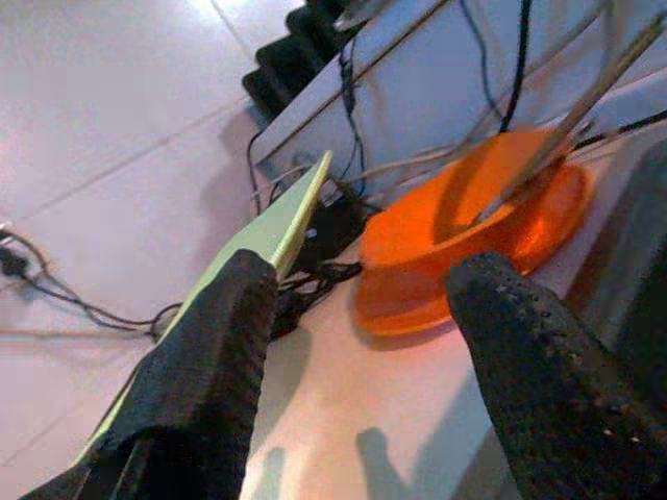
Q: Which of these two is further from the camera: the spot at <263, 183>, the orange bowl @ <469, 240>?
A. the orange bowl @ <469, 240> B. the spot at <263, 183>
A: B
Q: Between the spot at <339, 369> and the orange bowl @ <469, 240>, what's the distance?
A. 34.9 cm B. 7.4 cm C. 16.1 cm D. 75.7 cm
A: C
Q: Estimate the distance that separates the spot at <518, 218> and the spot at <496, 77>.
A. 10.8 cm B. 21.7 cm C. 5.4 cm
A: B
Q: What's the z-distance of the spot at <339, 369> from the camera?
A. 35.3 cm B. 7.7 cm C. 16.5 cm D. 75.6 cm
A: A
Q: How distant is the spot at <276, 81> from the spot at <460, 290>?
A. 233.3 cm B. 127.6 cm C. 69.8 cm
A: C
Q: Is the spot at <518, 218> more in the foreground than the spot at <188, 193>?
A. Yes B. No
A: A
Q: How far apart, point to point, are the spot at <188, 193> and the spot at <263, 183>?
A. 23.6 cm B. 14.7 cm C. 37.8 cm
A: B
